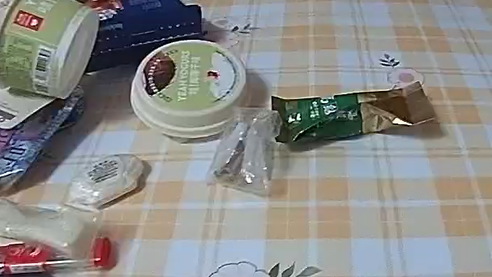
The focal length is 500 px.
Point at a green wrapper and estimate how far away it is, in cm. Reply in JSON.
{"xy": [404, 106], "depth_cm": 33.4}
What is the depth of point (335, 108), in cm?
34.1
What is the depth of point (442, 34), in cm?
44.2
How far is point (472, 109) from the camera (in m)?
0.362
